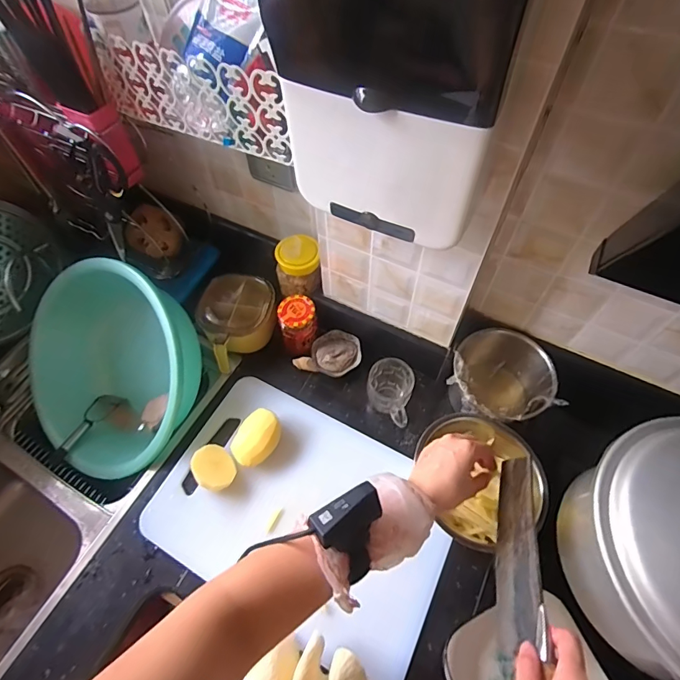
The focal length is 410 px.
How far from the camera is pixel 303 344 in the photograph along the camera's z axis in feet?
2.530

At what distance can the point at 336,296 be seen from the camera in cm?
73.6

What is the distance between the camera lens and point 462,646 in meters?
0.547

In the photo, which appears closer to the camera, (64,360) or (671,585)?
(671,585)

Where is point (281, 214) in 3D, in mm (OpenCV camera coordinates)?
(-110, -240, 766)

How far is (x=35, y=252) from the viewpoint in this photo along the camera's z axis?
77.0cm

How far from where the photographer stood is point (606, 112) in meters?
0.397

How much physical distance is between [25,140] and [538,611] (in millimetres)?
910

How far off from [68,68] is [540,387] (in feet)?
2.688

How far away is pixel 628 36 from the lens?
0.343m

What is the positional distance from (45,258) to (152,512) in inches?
20.69

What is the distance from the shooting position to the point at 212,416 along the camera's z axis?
0.745 m

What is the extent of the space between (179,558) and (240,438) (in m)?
0.194

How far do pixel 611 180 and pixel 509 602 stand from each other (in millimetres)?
473

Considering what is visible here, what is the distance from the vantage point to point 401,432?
2.396 ft

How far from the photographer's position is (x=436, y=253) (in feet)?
1.770

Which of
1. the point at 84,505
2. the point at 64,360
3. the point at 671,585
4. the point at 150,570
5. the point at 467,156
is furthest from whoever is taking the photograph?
the point at 64,360

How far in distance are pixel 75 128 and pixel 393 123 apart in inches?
19.20

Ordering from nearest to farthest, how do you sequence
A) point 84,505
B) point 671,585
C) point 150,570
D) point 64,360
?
point 671,585 → point 150,570 → point 84,505 → point 64,360

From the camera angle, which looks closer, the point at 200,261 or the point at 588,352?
the point at 588,352

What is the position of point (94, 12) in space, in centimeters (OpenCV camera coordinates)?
(-29.0, -38.7, 45.9)

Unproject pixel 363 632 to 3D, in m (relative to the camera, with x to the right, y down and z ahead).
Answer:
(0.031, 0.391, 0.591)

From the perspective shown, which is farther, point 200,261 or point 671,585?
point 200,261
